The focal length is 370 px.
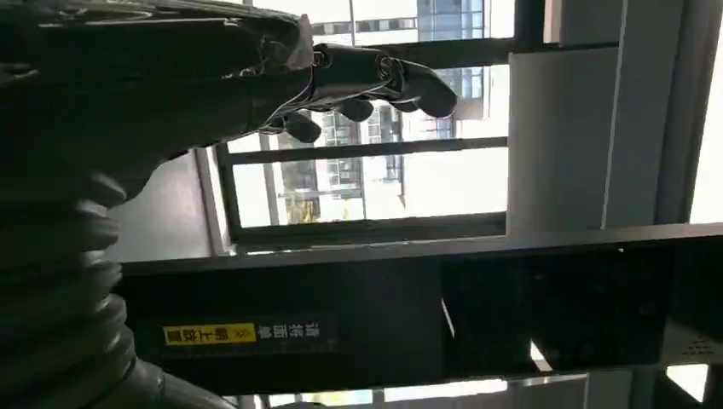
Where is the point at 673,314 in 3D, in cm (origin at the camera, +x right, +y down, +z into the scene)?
(31.5, 11.2, 37.1)

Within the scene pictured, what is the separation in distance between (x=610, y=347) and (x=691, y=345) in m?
0.083

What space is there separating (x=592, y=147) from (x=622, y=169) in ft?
0.615

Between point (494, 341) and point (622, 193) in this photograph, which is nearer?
point (494, 341)

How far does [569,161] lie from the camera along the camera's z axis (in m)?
1.952

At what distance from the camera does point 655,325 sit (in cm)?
37.5

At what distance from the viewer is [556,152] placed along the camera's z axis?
195.5cm

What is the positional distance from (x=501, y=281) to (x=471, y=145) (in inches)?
81.54

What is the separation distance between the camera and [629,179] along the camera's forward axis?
71.66 inches

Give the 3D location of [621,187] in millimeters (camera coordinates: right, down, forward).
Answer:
(1287, -93, 1829)

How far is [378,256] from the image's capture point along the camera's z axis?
1.206ft

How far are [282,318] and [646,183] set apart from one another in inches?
82.40

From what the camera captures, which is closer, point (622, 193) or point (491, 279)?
point (491, 279)

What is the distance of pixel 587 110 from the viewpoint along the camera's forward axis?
1889mm

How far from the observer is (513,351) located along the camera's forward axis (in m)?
0.384

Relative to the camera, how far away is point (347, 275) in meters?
0.368

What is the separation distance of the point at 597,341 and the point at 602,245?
108 mm

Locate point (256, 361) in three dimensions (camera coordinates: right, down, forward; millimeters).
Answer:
(-119, 165, 386)

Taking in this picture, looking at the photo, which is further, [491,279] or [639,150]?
[639,150]

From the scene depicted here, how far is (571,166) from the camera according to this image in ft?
6.416

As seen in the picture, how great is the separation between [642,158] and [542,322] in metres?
1.895
